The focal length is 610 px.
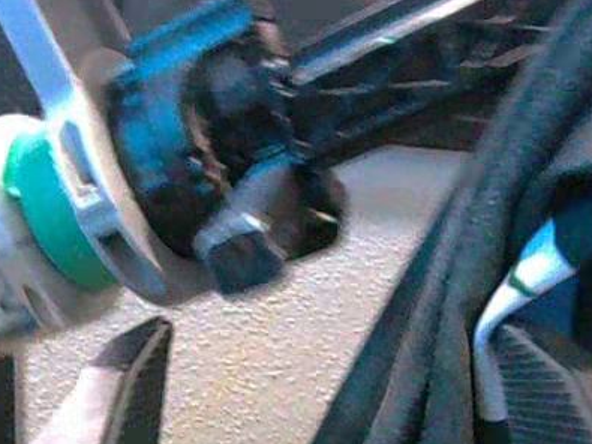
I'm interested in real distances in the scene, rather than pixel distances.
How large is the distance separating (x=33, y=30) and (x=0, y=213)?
0.043 metres

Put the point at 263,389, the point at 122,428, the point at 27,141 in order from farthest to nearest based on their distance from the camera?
the point at 263,389
the point at 27,141
the point at 122,428

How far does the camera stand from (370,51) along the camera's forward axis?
12.3 centimetres

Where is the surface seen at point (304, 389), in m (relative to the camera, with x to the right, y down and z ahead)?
(0.007, 0.118, 0.422)

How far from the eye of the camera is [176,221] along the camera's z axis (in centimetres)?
13.0

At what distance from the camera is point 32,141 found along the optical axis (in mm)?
143

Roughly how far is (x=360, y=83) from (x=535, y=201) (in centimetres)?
4.3

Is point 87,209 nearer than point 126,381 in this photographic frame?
No

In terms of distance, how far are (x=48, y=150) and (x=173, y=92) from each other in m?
0.034

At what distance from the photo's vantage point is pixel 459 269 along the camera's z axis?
0.354ft

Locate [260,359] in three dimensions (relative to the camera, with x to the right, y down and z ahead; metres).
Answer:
(-0.024, 0.095, 0.411)

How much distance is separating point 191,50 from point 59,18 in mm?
30

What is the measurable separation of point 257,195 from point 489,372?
53 mm

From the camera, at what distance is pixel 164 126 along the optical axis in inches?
4.93

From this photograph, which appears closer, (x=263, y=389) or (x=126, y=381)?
(x=126, y=381)

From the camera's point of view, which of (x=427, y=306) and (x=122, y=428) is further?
(x=427, y=306)

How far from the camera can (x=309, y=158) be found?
0.129 m

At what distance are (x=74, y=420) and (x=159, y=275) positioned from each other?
0.190ft

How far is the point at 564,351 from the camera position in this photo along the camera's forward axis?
0.092 meters

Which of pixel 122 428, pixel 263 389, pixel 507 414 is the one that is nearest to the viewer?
pixel 122 428

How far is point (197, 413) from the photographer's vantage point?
0.403 m

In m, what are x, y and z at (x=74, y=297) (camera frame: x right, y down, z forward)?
(-0.056, 0.019, 0.149)

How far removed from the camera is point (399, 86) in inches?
4.89
